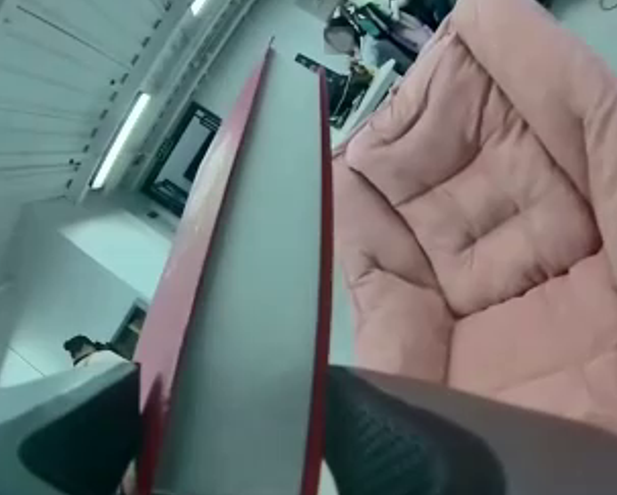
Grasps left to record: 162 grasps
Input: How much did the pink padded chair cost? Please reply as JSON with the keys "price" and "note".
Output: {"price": null, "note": "The photo can't show what the chair cost."}
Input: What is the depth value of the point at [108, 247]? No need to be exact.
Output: 9 ft
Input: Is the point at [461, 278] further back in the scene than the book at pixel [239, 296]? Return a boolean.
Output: true
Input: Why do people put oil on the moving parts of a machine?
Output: Oil reduces friction, so the parts move smoothly and wear out more slowly.
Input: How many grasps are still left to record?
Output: 162 grasps
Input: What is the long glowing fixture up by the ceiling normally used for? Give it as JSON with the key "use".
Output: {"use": "lighting the room"}
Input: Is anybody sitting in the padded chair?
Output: No, the chair is empty.
